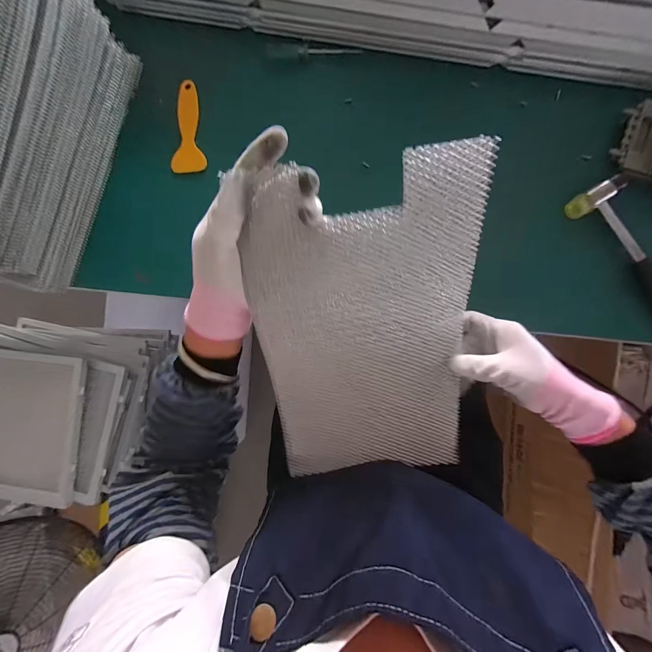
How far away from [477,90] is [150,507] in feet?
2.015

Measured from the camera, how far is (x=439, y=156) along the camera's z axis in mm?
201

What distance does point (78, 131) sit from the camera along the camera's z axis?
0.382 meters

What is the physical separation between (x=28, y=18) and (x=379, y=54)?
398mm

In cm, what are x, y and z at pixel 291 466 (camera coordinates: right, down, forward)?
(-4.1, 16.8, 35.9)

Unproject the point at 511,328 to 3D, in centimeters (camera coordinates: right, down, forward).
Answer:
(18.3, 0.2, 29.8)

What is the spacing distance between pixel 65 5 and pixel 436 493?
2.094ft

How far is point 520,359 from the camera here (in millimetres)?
278

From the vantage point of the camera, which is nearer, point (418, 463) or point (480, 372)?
point (480, 372)

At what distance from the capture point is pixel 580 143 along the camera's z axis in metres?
0.379

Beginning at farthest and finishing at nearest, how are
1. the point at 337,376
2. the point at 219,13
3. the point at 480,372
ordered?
the point at 219,13
the point at 337,376
the point at 480,372

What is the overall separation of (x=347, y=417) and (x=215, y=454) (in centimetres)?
15.5

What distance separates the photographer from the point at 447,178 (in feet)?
0.694

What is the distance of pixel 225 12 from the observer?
0.402 metres

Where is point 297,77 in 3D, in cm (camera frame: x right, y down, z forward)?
(-3.8, -33.6, 40.6)

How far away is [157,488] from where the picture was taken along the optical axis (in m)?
0.275

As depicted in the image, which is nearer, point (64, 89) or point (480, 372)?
point (480, 372)

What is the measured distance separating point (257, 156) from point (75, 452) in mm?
506

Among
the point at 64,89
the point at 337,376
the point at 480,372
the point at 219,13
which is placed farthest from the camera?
the point at 219,13

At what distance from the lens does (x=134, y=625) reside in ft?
0.594

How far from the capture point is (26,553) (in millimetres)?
721

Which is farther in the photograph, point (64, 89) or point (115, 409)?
point (115, 409)

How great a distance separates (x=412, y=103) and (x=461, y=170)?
311 millimetres
